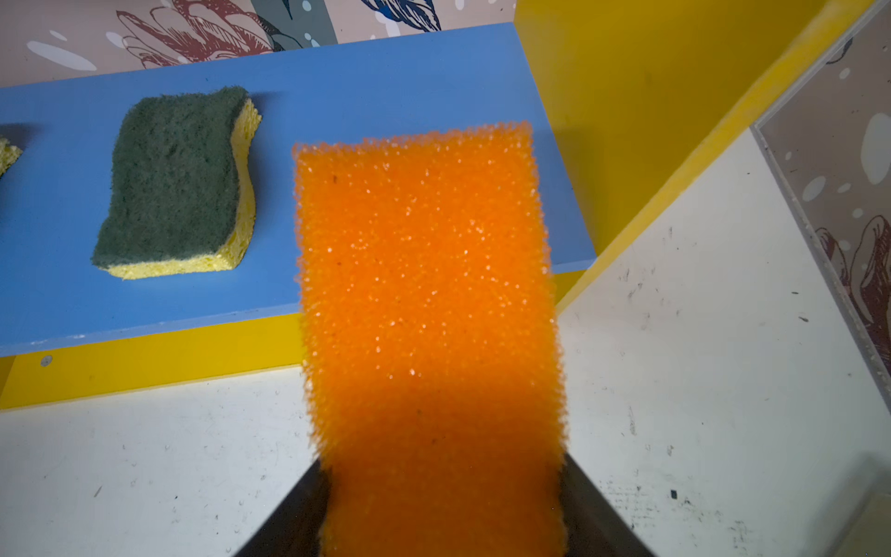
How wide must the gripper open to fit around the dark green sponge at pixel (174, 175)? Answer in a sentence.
I'd estimate 72mm.
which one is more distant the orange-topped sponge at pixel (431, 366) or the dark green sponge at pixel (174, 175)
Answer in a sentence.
That's the dark green sponge.
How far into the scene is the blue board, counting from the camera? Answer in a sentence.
The depth is 227mm.
